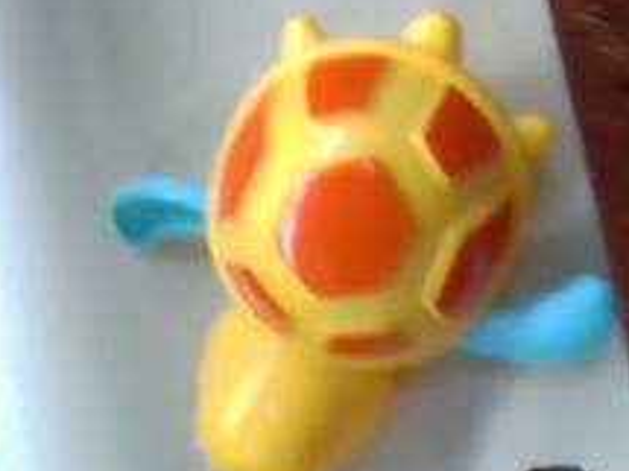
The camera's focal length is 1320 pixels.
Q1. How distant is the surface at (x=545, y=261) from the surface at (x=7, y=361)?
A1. About 0.140 metres

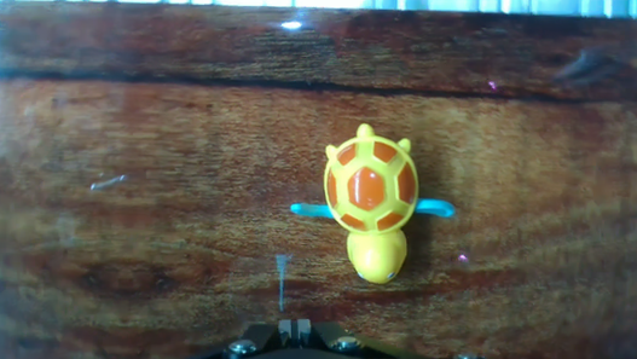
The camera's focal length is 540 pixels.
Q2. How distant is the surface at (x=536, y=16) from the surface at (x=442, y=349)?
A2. About 0.266 metres

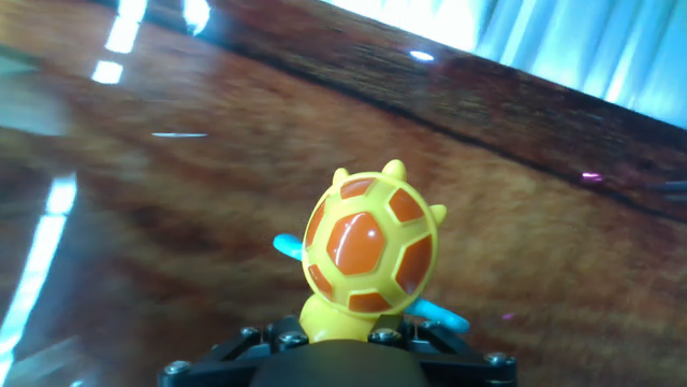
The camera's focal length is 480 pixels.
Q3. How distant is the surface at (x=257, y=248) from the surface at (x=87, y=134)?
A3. About 0.170 metres

